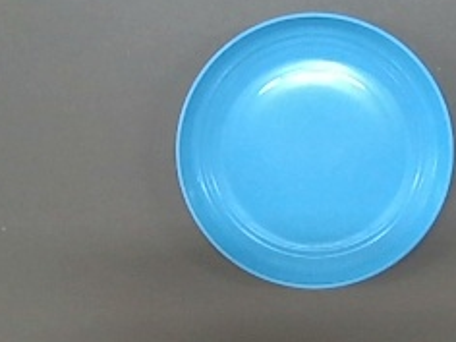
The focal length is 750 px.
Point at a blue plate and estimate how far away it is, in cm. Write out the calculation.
Position in the image: (315, 153)
Edges: (174, 151), (455, 151)
Size in pixels = 455 - 174 = 281 px
Physical size: about 20.0 cm
Depth = focal length * physical size / size in pixels = 750 * 20.0 / 281 = 53.4 cm
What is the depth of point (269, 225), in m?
0.558
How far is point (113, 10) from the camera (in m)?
0.551
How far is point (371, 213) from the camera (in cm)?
55.5
